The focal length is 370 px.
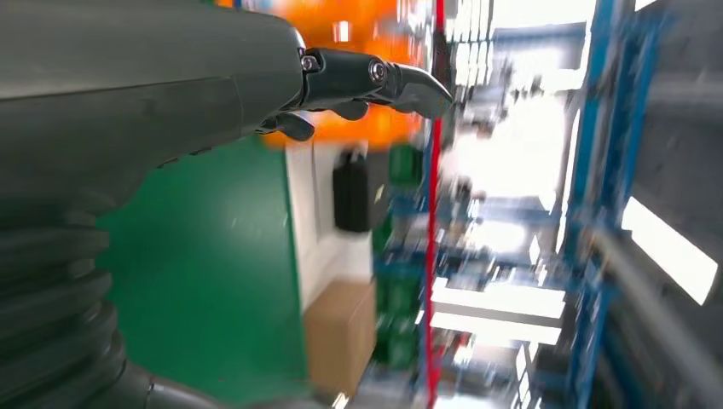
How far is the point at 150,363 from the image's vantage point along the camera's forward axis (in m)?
0.439
